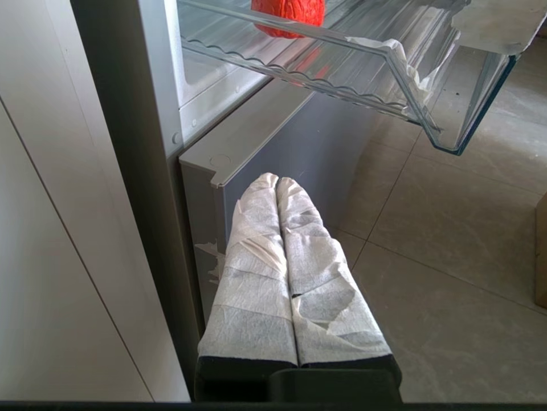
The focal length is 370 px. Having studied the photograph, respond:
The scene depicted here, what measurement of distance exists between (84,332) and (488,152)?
1752mm

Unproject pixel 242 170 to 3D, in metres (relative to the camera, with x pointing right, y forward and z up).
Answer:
(-0.029, 0.338, 0.032)

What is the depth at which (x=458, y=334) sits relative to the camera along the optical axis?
3.557 feet

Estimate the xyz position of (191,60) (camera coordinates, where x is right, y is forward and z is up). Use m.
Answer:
(-0.079, 0.352, 0.138)

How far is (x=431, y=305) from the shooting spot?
114.5 cm

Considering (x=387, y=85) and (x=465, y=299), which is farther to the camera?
(x=465, y=299)

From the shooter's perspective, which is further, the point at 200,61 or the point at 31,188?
the point at 200,61

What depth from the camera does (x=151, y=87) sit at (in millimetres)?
282

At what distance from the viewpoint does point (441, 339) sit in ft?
3.514

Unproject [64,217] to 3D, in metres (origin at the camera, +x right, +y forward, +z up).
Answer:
(-0.160, 0.272, -0.009)

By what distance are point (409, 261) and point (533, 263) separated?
0.388 m

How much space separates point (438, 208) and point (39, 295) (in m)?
1.397

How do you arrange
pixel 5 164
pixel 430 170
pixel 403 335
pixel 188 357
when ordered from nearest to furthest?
pixel 5 164, pixel 188 357, pixel 403 335, pixel 430 170

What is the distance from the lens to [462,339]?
1.074 m

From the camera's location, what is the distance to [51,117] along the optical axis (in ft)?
0.762

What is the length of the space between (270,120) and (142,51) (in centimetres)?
16.1

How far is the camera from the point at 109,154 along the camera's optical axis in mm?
290

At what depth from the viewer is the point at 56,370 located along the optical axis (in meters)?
0.328

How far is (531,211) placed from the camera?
1.429 m

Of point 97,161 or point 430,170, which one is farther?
point 430,170

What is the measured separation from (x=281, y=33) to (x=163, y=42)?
0.157 m

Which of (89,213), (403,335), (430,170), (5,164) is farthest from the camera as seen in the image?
(430,170)

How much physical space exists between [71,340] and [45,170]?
6.95 inches
